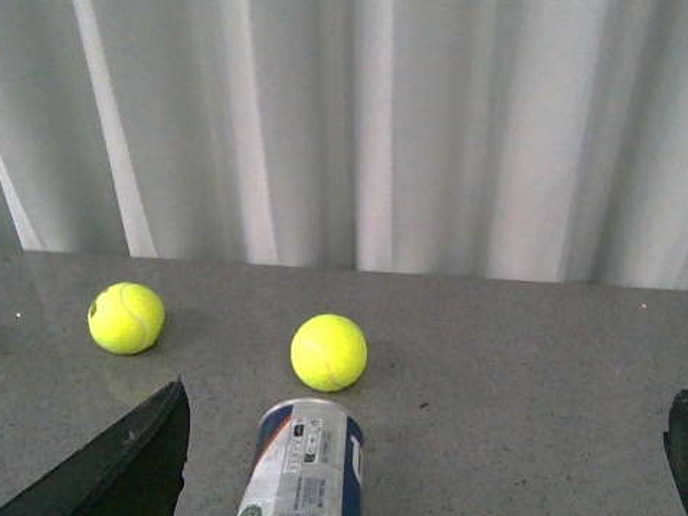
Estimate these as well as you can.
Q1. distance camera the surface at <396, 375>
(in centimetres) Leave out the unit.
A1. 54.3

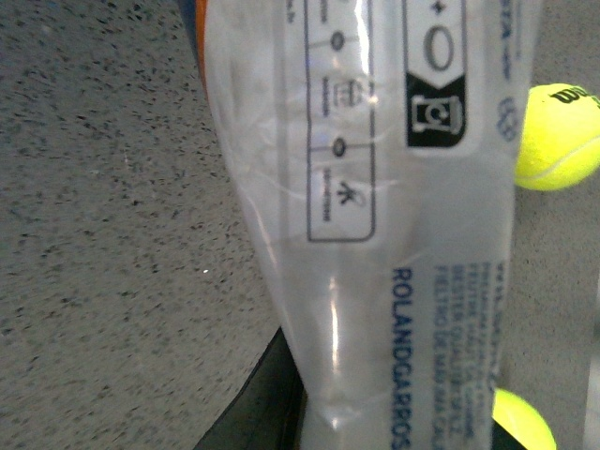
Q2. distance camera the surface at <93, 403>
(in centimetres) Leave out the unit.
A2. 15.9

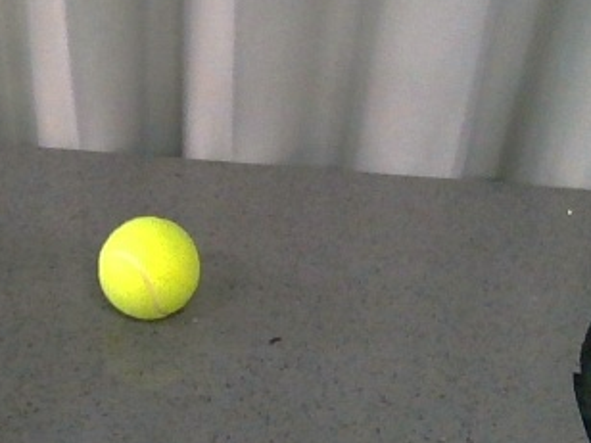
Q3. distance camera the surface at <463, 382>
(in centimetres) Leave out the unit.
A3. 51.0

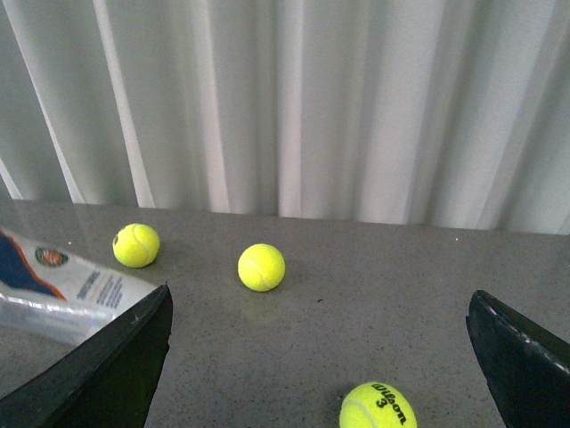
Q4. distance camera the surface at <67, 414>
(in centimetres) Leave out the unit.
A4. 6.0

